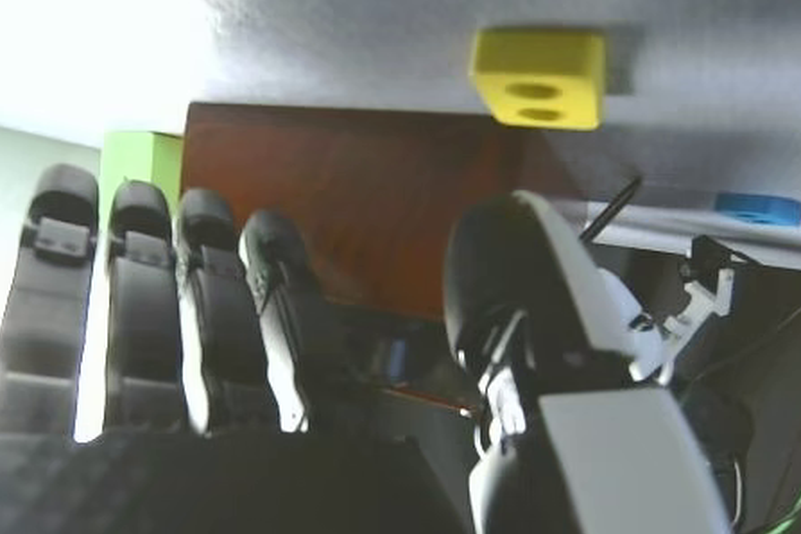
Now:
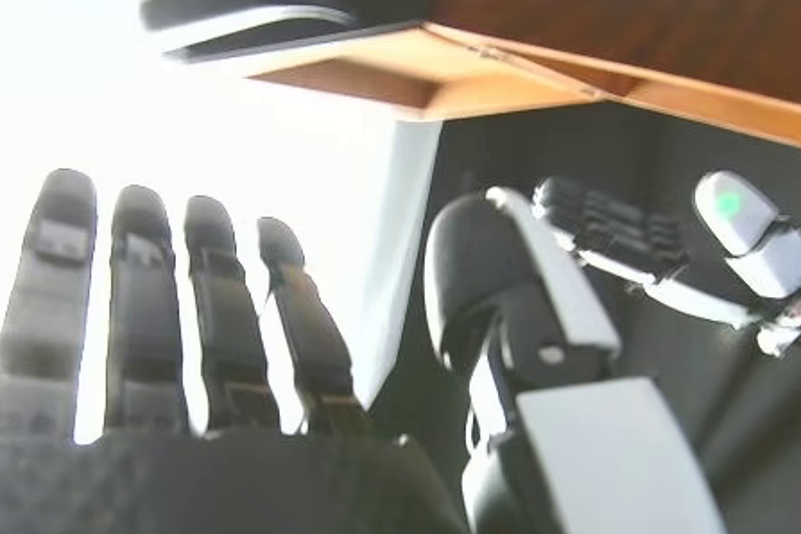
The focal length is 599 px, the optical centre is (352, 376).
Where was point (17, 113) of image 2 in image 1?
out of view
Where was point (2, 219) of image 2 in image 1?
out of view
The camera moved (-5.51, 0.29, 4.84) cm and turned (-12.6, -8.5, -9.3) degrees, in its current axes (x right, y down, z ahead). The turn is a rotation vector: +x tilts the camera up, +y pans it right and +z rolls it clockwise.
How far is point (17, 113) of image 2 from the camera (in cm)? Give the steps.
Same point in image 1: out of view, so can't triangulate
Depth by eye: about 41.1 cm
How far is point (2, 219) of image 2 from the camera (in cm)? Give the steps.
Same point in image 1: out of view, so can't triangulate
Depth by eye: about 43.8 cm
